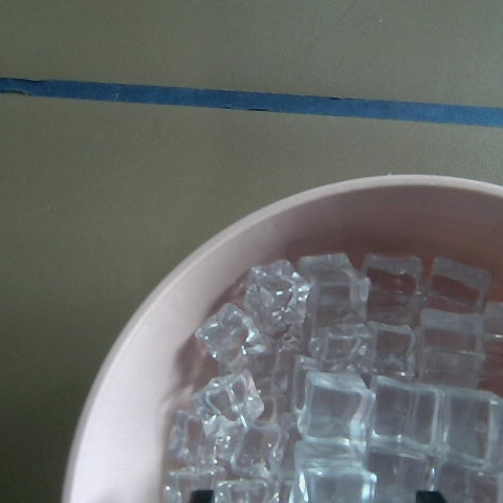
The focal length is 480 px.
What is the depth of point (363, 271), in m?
0.197
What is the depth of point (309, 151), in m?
0.251
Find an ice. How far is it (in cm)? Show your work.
Pixel: (395, 290)
Opposite edges: (392, 257), (392, 323)
Span in the image = 323 - 257 = 66 px
True span ≈ 2.7 cm
Distance = focal length · true span / span in the image = 480 · 2.7 / 66 = 19.6 cm
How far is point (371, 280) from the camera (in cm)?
19.6
